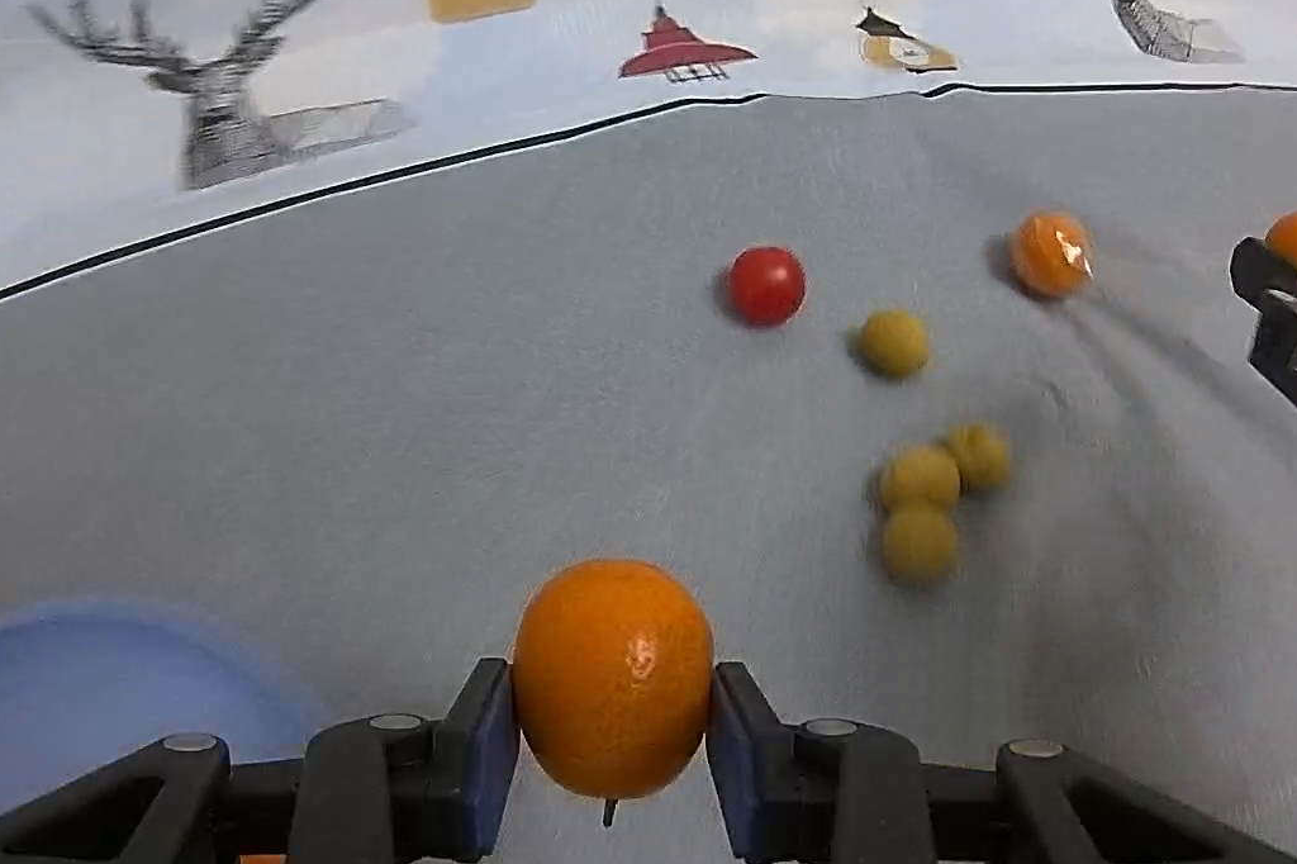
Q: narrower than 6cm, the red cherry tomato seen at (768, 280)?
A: Yes
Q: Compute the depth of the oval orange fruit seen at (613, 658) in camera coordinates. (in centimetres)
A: The camera is 13.3cm from the oval orange fruit seen at (613, 658).
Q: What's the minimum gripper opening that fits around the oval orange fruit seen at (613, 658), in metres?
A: Approximately 0.029m.
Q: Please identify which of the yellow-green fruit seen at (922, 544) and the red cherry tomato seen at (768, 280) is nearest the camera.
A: The yellow-green fruit is nearer.
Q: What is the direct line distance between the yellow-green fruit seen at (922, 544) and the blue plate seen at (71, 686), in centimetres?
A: Approximately 28.1cm.
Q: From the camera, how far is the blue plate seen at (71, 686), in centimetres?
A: Depth: 25.7cm.
